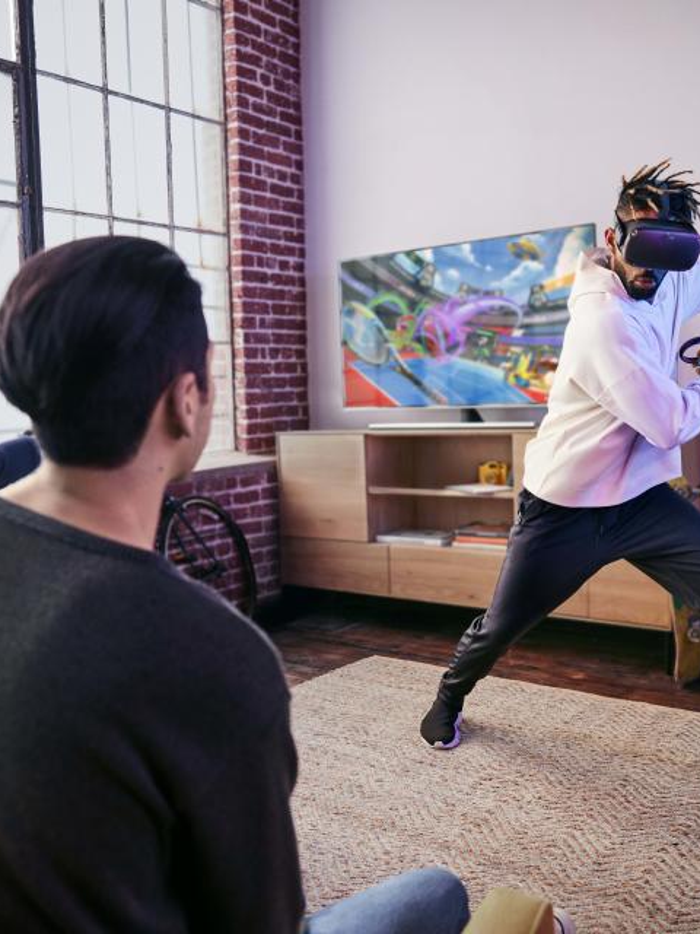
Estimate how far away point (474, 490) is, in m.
3.992
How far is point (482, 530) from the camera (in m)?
4.074
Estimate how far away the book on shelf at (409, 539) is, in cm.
416.4
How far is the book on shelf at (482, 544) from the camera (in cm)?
397.5
